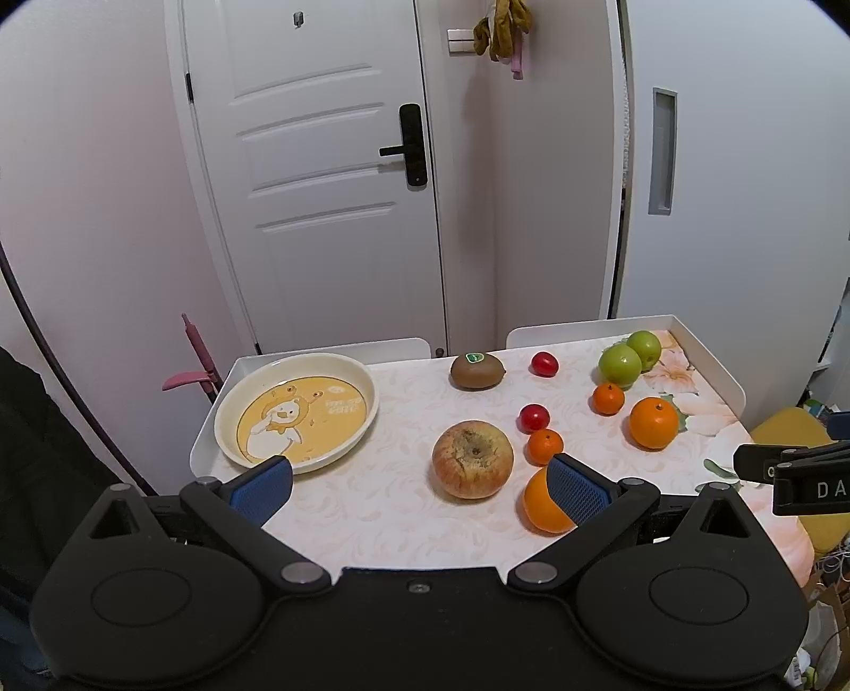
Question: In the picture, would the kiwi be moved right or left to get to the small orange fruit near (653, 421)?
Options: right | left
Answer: right

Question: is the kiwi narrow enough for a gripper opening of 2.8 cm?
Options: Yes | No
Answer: No

